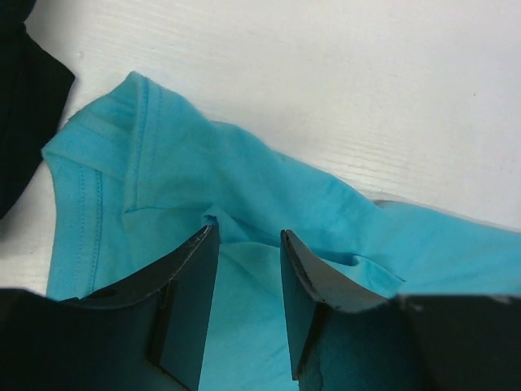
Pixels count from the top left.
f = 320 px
Moving straight along its axis, the tool tip reaches the level of the cloth at <145, 171> after 0.03 m.
Measured left/right from the fingertips, the cloth at <145, 171> sits 0.05 m to the left.
